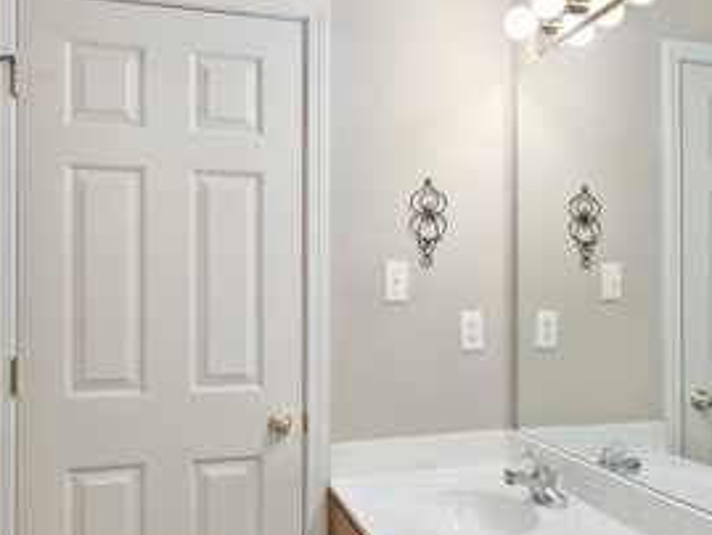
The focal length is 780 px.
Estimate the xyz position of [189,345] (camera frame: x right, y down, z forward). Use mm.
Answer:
(-428, 208, 2096)

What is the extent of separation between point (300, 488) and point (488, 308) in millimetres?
743

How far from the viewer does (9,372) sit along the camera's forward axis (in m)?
1.99

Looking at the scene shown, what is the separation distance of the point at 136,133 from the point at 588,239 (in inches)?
47.3

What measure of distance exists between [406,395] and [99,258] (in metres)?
0.90

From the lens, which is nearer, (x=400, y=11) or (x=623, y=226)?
(x=623, y=226)

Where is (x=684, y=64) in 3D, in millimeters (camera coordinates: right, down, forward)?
(705, -432, 1607)

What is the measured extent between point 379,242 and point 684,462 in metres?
1.01

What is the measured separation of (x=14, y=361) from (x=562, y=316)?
1406 mm

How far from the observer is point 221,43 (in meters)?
2.14

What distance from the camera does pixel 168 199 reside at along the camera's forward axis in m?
2.08

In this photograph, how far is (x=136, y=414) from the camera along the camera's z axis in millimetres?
2065

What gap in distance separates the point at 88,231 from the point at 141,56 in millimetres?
471

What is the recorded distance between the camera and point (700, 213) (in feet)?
5.14

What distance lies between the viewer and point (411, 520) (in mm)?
1871

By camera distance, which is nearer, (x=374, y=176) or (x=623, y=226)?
(x=623, y=226)

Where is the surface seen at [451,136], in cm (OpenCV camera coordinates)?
(29, -38, 226)

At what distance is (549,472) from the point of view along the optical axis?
1893 mm

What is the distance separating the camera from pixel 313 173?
216 centimetres

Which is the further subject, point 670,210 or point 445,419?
point 445,419

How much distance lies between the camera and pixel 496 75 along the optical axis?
7.58 feet
